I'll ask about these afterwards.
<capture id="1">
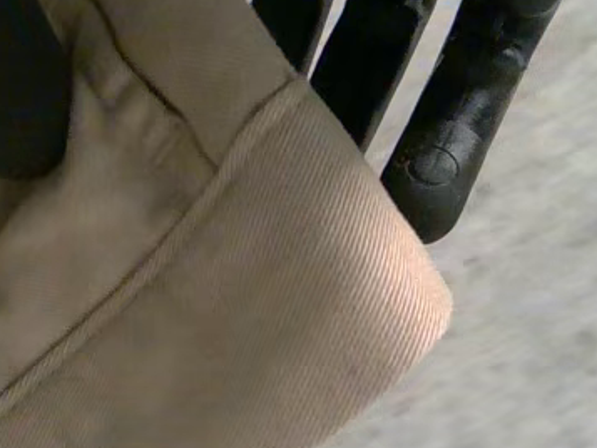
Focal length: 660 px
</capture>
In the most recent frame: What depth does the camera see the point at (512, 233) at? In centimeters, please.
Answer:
approximately 51.2 cm
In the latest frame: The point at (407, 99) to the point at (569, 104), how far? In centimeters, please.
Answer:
approximately 12.2 cm
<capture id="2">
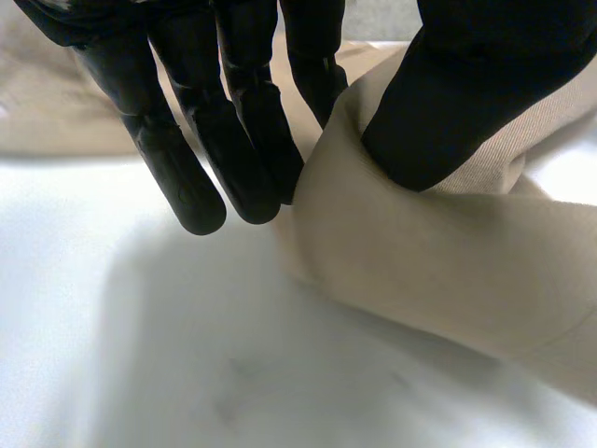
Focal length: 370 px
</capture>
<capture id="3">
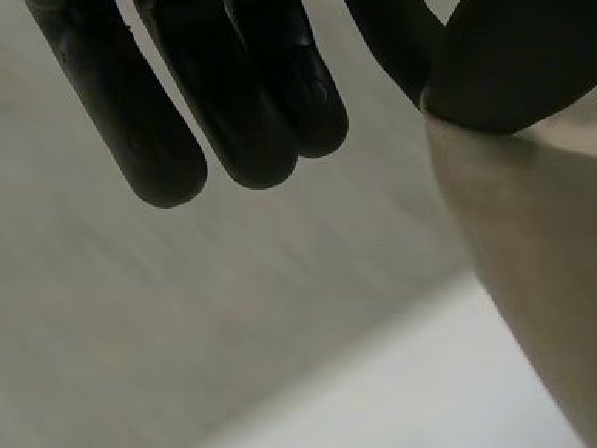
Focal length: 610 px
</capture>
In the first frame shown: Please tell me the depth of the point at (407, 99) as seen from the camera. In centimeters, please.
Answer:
approximately 55.7 cm
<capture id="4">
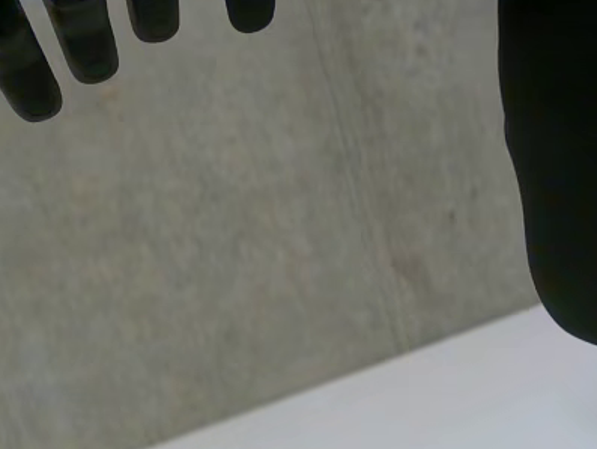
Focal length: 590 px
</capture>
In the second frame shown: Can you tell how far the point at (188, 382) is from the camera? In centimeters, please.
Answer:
approximately 19.8 cm
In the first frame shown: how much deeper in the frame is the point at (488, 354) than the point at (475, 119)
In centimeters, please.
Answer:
approximately 37.2 cm
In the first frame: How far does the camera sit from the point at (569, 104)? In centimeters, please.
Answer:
approximately 53.7 cm
